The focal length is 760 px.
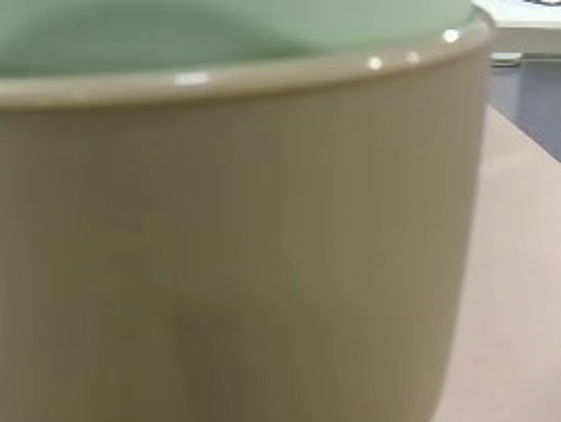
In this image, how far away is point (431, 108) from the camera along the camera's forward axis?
6.7cm

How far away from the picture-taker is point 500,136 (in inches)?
35.52

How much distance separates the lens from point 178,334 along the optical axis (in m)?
0.066

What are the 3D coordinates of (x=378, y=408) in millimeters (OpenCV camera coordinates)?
(11, 21, 80)

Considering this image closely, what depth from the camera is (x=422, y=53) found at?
6.4 cm

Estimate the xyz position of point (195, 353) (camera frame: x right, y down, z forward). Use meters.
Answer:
(-0.007, 0.013, 0.067)

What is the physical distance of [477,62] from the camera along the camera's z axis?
0.071 m

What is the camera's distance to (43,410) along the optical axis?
0.070 meters

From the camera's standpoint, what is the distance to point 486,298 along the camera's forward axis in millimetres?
563

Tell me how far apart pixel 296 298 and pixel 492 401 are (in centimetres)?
42.1

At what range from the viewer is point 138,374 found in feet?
0.222

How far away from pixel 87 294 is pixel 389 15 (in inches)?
1.38

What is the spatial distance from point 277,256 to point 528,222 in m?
0.664

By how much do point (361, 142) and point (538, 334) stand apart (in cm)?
49.8

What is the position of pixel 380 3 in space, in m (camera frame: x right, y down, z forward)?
(0.009, -0.017, 0.062)

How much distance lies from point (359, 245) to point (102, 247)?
23 millimetres

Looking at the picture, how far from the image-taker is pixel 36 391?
0.069 meters
